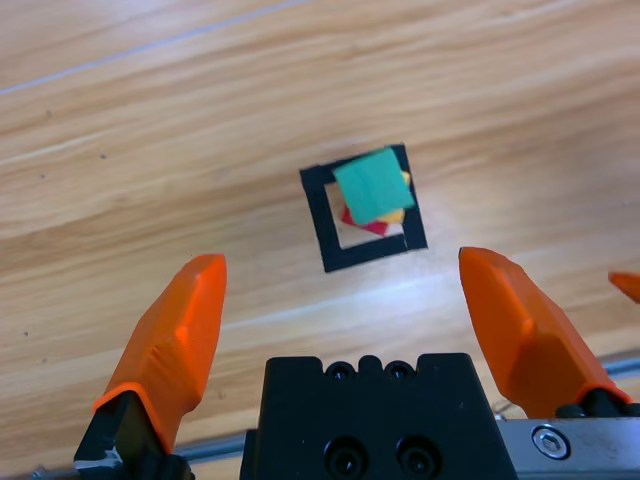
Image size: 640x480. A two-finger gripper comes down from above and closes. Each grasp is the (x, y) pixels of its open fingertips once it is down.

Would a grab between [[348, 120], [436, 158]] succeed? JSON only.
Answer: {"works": false, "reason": "slips"}

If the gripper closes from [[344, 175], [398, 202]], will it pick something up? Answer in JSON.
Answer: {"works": false, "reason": "too_narrow"}

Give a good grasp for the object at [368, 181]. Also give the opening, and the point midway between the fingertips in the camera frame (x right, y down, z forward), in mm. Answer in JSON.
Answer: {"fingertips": [[332, 205], [412, 175]], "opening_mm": 68, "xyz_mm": [43, -42, 316]}

